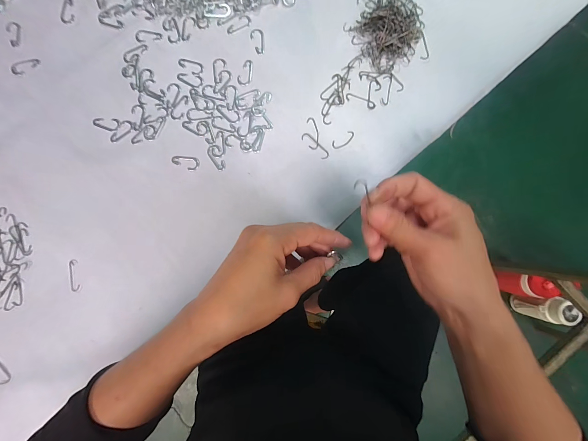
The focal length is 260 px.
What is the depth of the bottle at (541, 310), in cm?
94.8
